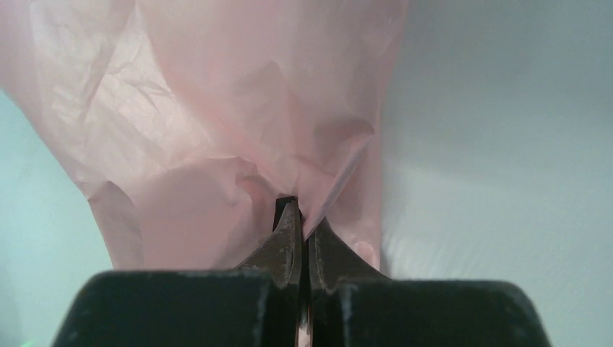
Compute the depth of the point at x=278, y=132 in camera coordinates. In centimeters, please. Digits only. 16.9
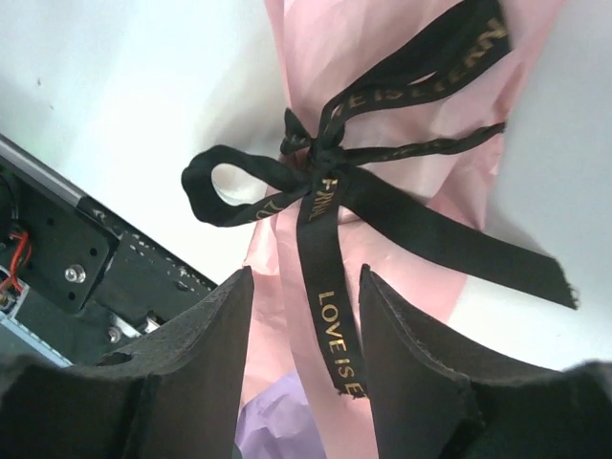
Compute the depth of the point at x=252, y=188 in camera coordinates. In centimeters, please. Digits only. 27.4
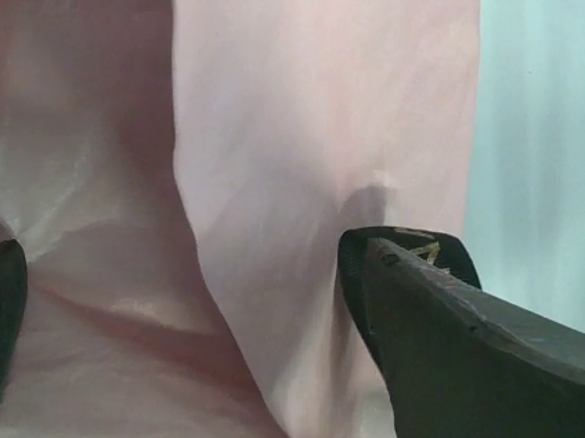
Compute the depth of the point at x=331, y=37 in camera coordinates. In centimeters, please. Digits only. 15.7
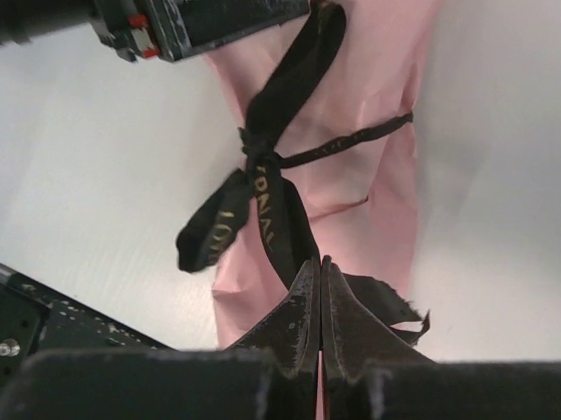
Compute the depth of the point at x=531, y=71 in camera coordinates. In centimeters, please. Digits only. 26.9
